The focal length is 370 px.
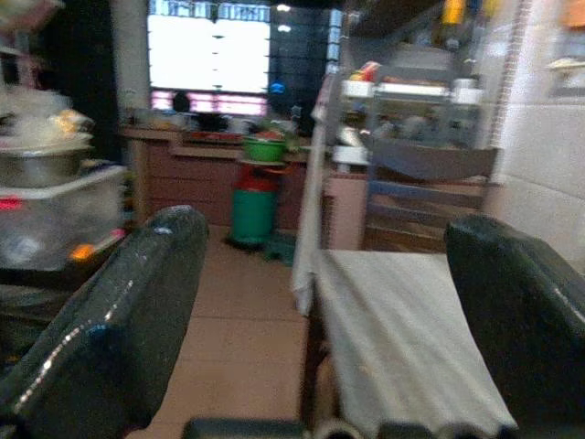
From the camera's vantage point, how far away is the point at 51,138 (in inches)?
41.60

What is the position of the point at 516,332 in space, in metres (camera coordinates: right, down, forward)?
(0.045, 0.023, 0.074)

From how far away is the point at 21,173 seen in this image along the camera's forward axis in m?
1.04

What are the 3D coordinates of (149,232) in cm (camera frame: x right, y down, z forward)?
(-2.9, 0.4, 7.7)

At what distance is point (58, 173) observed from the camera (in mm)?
1086

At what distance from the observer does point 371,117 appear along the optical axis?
119.3 centimetres

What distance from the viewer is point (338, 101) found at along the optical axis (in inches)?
47.41

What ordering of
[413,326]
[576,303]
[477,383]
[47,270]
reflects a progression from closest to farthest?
1. [576,303]
2. [477,383]
3. [413,326]
4. [47,270]

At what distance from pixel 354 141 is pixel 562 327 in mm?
1218

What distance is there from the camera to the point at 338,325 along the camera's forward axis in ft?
1.40

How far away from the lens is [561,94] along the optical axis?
1.07 metres

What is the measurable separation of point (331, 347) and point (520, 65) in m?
1.26

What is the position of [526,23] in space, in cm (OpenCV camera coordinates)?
(75.2, -60.7, 118.3)

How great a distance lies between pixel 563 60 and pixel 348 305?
107.8 cm

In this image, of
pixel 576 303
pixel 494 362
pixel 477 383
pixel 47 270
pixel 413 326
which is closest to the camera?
pixel 576 303

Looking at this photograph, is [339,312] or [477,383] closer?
[477,383]

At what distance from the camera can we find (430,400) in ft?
1.06

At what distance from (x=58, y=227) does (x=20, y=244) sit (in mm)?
116

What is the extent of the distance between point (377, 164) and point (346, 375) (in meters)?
0.92

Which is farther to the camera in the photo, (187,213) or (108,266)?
(187,213)

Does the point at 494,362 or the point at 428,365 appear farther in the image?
the point at 428,365

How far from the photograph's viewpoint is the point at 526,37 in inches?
47.03

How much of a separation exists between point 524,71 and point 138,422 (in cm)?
147.5
